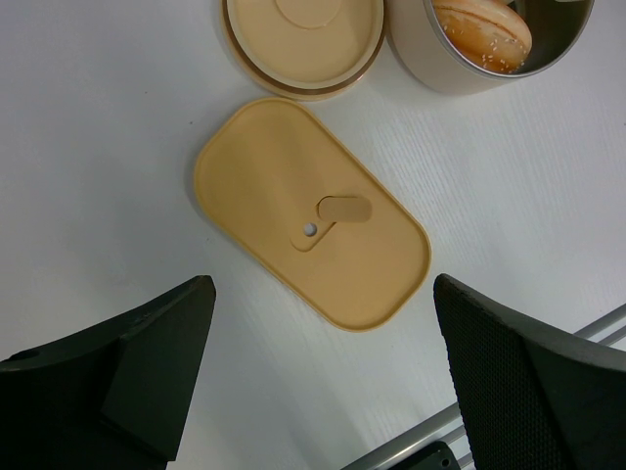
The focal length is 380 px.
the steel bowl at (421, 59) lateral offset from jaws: right: 6.8 cm
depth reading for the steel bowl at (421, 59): 25.9 cm
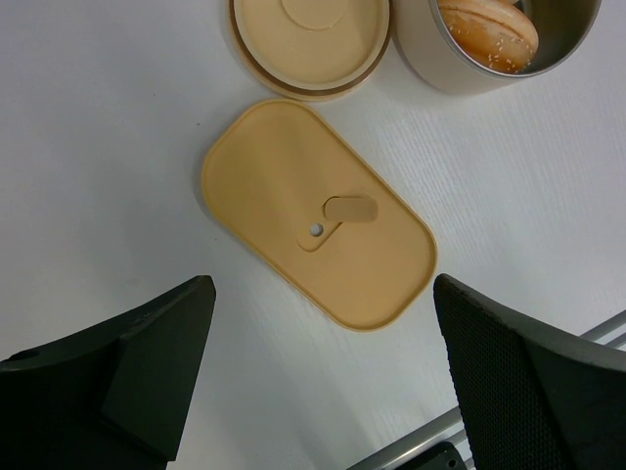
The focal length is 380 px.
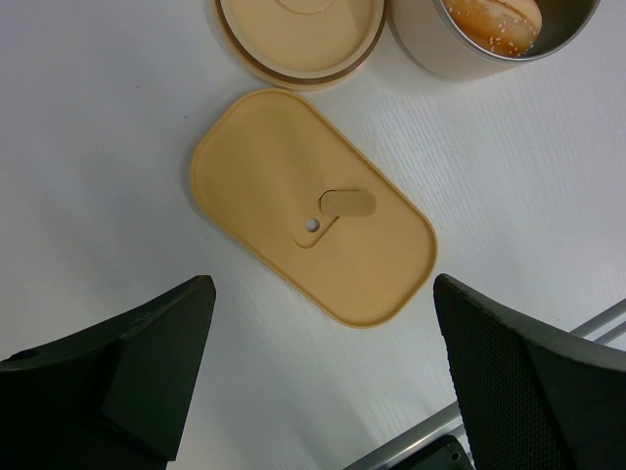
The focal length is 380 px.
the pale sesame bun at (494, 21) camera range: 21.9 cm
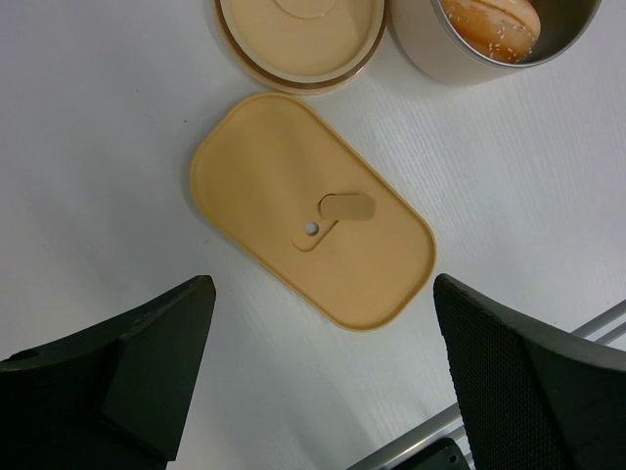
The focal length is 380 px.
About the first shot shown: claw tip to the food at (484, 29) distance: 19.5 cm
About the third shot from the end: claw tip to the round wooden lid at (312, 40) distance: 19.0 cm
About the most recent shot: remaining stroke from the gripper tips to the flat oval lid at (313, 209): 10.7 cm
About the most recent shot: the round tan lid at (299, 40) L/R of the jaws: left
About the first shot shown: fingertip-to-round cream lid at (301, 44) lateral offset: left: 1.4 cm
